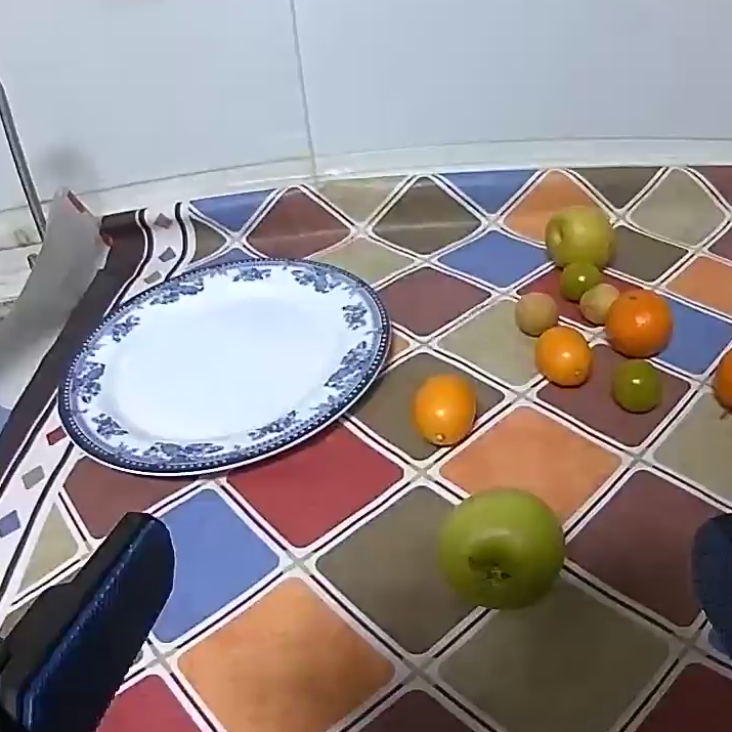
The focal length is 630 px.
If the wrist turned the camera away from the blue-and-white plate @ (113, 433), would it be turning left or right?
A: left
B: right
B
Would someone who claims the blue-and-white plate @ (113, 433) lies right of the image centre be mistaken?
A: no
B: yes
B
